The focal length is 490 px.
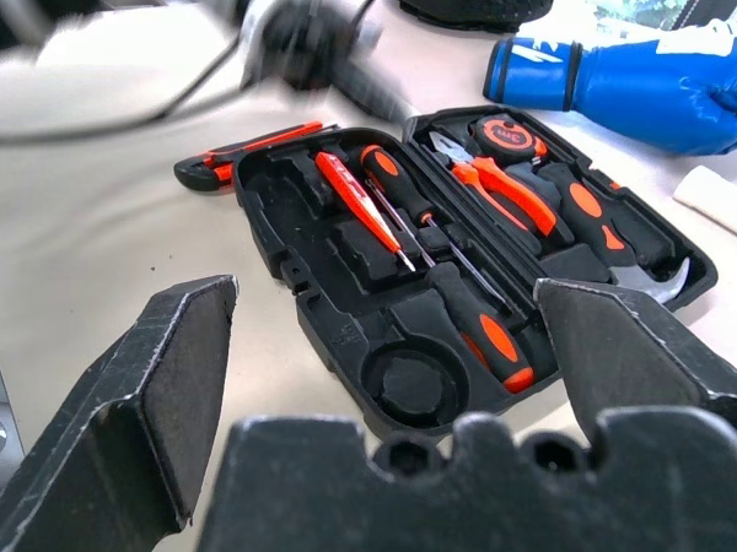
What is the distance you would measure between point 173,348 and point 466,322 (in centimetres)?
22.5

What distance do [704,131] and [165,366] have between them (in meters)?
0.494

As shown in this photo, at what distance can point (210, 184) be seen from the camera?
1.135ft

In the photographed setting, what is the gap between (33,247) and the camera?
0.291 metres

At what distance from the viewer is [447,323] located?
0.890ft

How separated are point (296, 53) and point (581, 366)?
11.38 inches

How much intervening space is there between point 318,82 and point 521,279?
0.627ft

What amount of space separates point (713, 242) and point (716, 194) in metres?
0.055

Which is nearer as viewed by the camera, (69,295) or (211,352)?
(211,352)

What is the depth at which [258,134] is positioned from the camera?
0.403 metres

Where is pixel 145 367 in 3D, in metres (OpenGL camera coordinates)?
(-0.028, -0.012, -0.061)

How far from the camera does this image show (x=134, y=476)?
0.060m

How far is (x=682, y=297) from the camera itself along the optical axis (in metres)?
0.316

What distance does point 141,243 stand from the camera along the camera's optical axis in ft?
1.008

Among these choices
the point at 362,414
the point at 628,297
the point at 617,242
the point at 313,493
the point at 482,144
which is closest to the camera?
the point at 313,493

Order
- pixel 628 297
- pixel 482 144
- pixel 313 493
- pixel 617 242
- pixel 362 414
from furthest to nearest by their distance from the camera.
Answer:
pixel 482 144, pixel 617 242, pixel 362 414, pixel 628 297, pixel 313 493

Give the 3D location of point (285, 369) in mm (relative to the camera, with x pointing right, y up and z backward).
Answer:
(-45, -50, -261)

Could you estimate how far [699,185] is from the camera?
1.304 feet

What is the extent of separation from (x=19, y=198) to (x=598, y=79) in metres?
0.478

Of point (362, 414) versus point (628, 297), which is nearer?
point (628, 297)

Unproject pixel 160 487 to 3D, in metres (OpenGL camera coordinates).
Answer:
(-0.028, -0.028, -0.063)

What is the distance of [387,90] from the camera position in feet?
1.106

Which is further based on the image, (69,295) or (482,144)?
(482,144)
